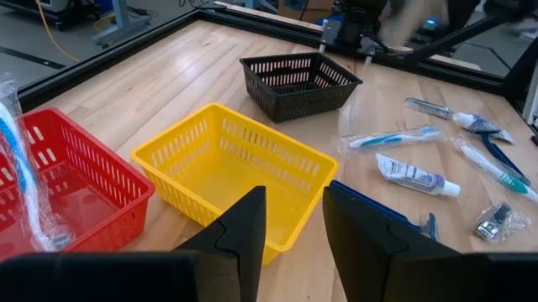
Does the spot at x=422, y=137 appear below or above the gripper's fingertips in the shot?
above
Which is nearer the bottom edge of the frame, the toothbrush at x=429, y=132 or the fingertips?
the fingertips
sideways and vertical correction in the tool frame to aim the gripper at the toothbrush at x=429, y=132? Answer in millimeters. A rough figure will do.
right: 225 millimetres / down: 54 millimetres
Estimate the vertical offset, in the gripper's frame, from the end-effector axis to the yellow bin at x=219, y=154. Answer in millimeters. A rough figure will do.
down: 54 millimetres
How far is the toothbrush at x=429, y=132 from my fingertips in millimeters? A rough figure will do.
~375 millimetres
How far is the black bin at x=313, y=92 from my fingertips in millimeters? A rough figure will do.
~278 millimetres
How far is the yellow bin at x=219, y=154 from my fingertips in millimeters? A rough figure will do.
~220 millimetres
